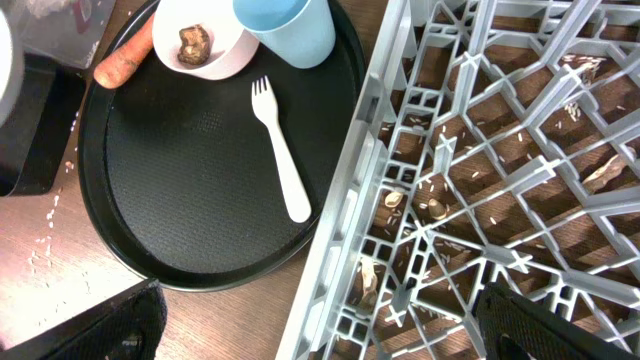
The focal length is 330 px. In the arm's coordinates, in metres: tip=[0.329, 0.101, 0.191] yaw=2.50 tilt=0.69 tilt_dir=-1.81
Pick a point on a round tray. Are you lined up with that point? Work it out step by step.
Round tray: pixel (194, 224)
Spot straight below the gripper: (385, 263)
Gap right in the picture ≈ -0.200 m
Gap up in the picture ≈ 0.034 m
Picture right, in the arm's axes = (cos(yaw), sin(yaw)) = (cos(2.50), sin(2.50)) = (-0.801, 0.598)
Picture up, in the arm's axes = (-sin(yaw), cos(yaw)) = (-0.598, -0.801)
Move = gap right × picture right + gap up × picture up = -0.200 × (-0.801, 0.598) + 0.034 × (-0.598, -0.801) = (0.140, -0.147) m
New position = tip + move = (0.329, 0.101) + (0.140, -0.147) = (0.469, -0.046) m
Length of the move = √(0.140² + (-0.147)²) = 0.203 m
Lined up (within 0.02 m)? 0.203 ≥ 0.02, so no
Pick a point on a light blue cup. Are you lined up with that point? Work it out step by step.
Light blue cup: pixel (290, 24)
Spot straight below the gripper: (385, 263)
Gap right in the picture ≈ -0.058 m
Gap up in the picture ≈ 0.179 m
Picture right, in the arm's axes = (cos(yaw), sin(yaw)) = (cos(2.50), sin(2.50)) = (-0.801, 0.598)
Picture up, in the arm's axes = (-sin(yaw), cos(yaw)) = (-0.598, -0.801)
Move = gap right × picture right + gap up × picture up = -0.058 × (-0.801, 0.598) + 0.179 × (-0.598, -0.801) = (-0.061, -0.178) m
New position = tip + move = (0.329, 0.101) + (-0.061, -0.178) = (0.268, -0.077) m
Length of the move = √((-0.061)² + (-0.178)²) = 0.188 m
Lined up (within 0.02 m)? 0.188 ≥ 0.02, so no
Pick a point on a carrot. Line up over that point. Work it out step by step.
Carrot: pixel (114, 70)
Spot straight below the gripper: (385, 263)
Gap right in the picture ≈ -0.314 m
Gap up in the picture ≈ 0.217 m
Picture right, in the arm's axes = (cos(yaw), sin(yaw)) = (cos(2.50), sin(2.50)) = (-0.801, 0.598)
Picture up, in the arm's axes = (-sin(yaw), cos(yaw)) = (-0.598, -0.801)
Move = gap right × picture right + gap up × picture up = -0.314 × (-0.801, 0.598) + 0.217 × (-0.598, -0.801) = (0.122, -0.362) m
New position = tip + move = (0.329, 0.101) + (0.122, -0.362) = (0.451, -0.261) m
Length of the move = √(0.122² + (-0.362)²) = 0.382 m
Lined up before moving (within 0.02 m)? 0.382 ≥ 0.02, so no
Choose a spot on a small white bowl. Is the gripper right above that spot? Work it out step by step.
Small white bowl: pixel (170, 21)
Spot straight below the gripper: (385, 263)
Gap right in the picture ≈ -0.222 m
Gap up in the picture ≈ 0.252 m
Picture right, in the arm's axes = (cos(yaw), sin(yaw)) = (cos(2.50), sin(2.50)) = (-0.801, 0.598)
Picture up, in the arm's axes = (-sin(yaw), cos(yaw)) = (-0.598, -0.801)
Move = gap right × picture right + gap up × picture up = -0.222 × (-0.801, 0.598) + 0.252 × (-0.598, -0.801) = (0.027, -0.335) m
New position = tip + move = (0.329, 0.101) + (0.027, -0.335) = (0.356, -0.234) m
Length of the move = √(0.027² + (-0.335)²) = 0.336 m
Lined up (within 0.02 m)? 0.336 ≥ 0.02, so no
